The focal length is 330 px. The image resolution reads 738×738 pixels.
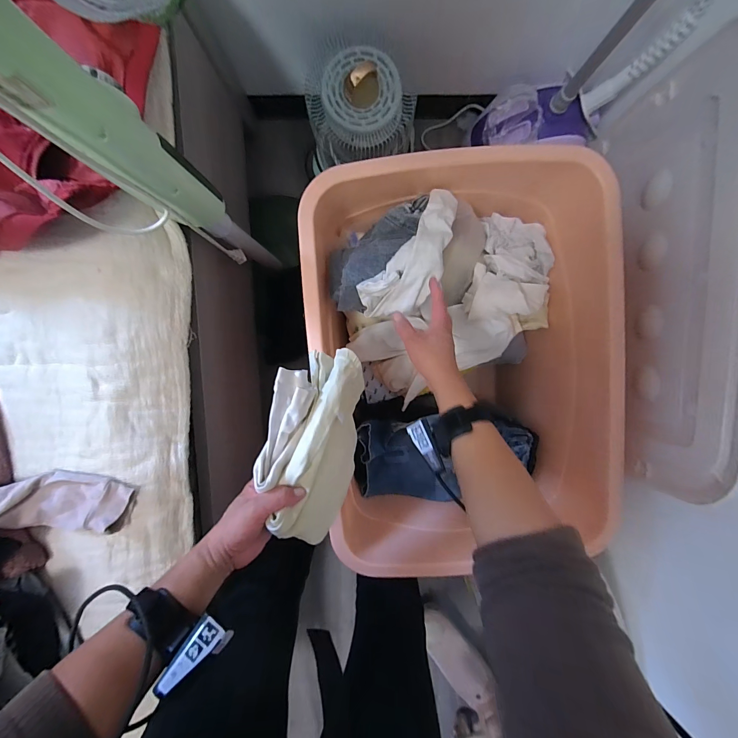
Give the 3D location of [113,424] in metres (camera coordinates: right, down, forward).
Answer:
(-0.378, 0.082, 0.493)

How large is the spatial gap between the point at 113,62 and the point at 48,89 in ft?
0.836

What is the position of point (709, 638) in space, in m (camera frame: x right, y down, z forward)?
(0.466, 0.369, 0.456)

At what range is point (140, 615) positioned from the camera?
0.320 m

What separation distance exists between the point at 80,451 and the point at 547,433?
896 millimetres

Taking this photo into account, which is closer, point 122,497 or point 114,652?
point 114,652

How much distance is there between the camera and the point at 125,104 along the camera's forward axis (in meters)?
0.307

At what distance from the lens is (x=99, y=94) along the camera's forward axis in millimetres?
282

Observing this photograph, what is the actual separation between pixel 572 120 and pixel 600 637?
952 mm

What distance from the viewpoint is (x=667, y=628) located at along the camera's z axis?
51.0 cm

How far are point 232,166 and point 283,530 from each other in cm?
73.6

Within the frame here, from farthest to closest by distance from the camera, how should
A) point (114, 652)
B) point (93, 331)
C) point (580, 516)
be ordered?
1. point (580, 516)
2. point (93, 331)
3. point (114, 652)

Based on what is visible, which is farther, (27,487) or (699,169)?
(699,169)

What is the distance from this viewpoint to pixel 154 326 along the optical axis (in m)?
0.493

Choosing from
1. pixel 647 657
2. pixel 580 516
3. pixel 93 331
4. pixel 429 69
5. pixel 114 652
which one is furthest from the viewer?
pixel 429 69

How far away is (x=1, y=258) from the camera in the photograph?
0.459 metres

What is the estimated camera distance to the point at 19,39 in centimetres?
21.7

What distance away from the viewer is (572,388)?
69.2cm

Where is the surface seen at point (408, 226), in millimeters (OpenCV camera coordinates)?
(73, -266, 622)

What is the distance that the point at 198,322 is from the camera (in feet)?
1.889

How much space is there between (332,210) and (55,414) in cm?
55.0

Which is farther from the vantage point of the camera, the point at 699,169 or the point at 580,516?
the point at 580,516

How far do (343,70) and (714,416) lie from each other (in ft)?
2.906
